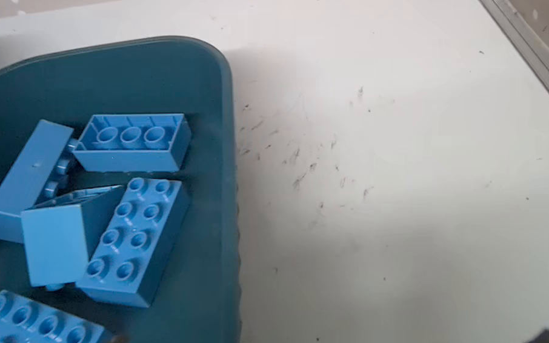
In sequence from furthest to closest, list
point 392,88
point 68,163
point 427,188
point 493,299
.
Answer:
point 392,88 → point 68,163 → point 427,188 → point 493,299

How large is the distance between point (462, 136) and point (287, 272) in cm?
14.5

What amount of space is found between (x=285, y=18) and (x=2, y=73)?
219mm

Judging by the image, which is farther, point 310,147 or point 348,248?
point 310,147

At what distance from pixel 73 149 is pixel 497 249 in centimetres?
26.5

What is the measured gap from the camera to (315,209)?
0.827 feet

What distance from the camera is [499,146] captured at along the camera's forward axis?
255mm

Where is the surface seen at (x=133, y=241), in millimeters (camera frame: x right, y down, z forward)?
(-71, 33, 233)

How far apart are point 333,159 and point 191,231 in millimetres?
97

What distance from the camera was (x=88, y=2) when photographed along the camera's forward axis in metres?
0.456

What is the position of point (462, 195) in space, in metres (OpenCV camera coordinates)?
(0.117, 0.014, 0.240)

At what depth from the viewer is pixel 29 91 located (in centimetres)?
28.1

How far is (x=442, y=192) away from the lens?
24.4 centimetres

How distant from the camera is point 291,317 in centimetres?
21.9

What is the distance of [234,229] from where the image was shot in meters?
0.177

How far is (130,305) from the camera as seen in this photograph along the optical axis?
0.235 m

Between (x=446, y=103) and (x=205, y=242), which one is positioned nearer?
(x=205, y=242)

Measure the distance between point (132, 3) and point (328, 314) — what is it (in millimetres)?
359

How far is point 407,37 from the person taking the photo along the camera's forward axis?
0.334 metres

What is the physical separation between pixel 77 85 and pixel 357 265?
0.211m

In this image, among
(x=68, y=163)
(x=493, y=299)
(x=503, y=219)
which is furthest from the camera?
(x=68, y=163)

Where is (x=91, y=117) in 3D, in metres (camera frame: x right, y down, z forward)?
(-0.124, -0.037, 0.305)

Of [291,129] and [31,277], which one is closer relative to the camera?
[31,277]
